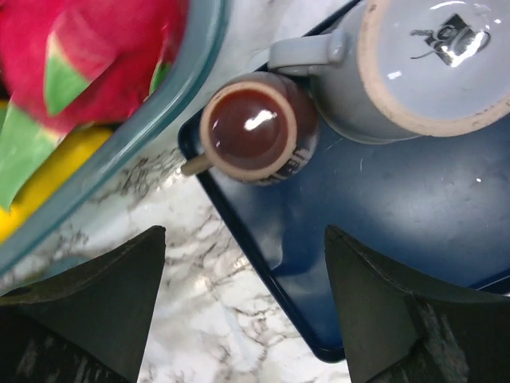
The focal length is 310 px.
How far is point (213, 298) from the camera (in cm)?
26.3
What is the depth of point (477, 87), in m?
0.112
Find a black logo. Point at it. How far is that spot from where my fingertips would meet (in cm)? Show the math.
Where the fingertips would meet: at (244, 234), depth ≈ 14.9 cm
Black logo: at (454, 41), depth ≈ 11.1 cm
Ahead = object depth - fingertip depth = 11.1 - 14.9 = -3.8 cm
Right of the fingertips ≈ 7.7 cm
Down from the fingertips ≈ -7.4 cm
Total distance = sqrt(ahead^2 + right^2 + down^2) = sqrt((-3.8)^2 + 7.7^2 + (-7.4)^2) = 11.3 cm
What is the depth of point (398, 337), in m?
0.071
